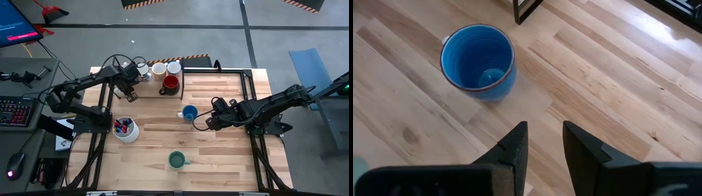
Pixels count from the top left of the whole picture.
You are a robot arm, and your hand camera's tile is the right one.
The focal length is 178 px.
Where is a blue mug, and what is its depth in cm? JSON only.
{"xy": [478, 57], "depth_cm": 26.6}
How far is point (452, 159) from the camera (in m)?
0.28
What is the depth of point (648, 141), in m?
0.28
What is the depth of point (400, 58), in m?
0.32
